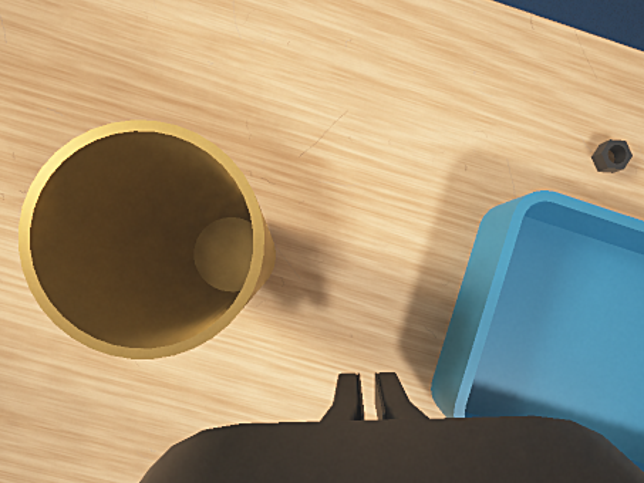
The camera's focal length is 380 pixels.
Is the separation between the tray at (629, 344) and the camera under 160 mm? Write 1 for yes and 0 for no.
0
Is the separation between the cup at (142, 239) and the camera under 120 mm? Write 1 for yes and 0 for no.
0
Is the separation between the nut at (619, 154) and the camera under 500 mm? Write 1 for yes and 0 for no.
1
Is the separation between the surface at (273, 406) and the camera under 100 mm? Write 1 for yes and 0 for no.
0
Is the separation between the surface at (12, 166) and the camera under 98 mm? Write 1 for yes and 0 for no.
0
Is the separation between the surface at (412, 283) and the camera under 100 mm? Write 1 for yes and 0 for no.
0
